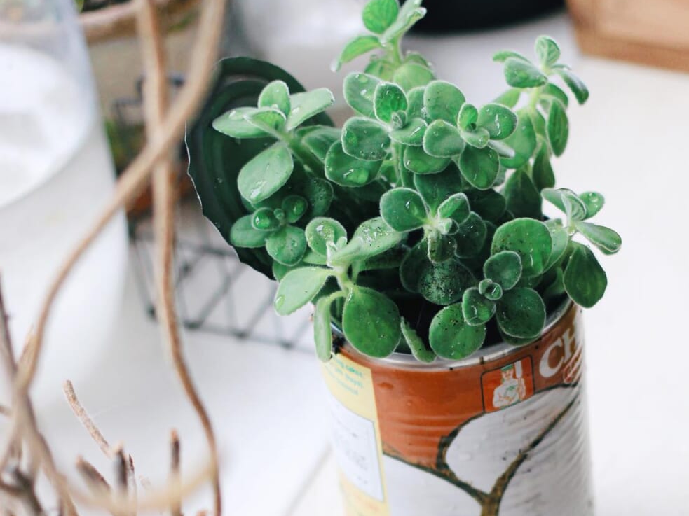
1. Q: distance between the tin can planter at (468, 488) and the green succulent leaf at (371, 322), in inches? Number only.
3.2
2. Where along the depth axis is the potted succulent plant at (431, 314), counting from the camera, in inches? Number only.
24.6
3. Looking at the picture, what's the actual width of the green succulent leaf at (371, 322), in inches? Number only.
0.7
